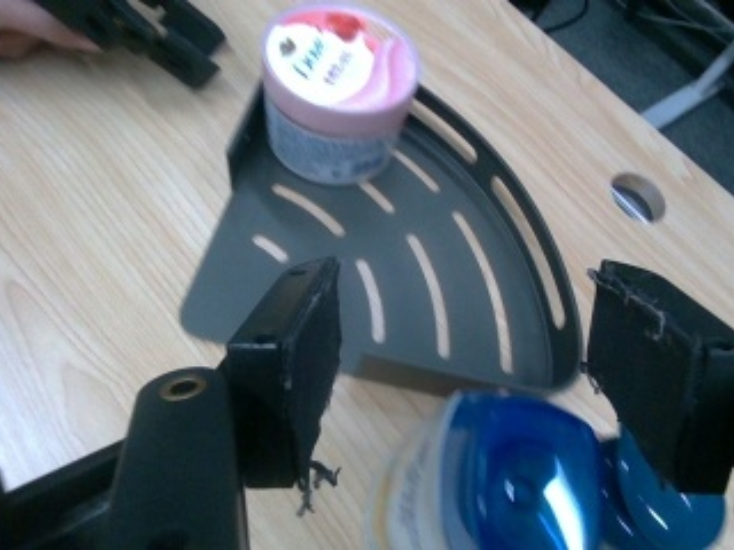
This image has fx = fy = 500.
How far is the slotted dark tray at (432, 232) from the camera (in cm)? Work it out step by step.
Real span ≈ 21.5 cm
Edges: (234, 194), (566, 276)
Apparent span = √((566 − 234)² + (276 − 194)²) = 342 px
Distance from the camera = focal length × real span ÷ apparent span = 500 × 21.5 ÷ 342 = 31.4 cm
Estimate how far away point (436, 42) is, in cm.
43.6
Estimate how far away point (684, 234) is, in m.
0.40
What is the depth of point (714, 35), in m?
1.66
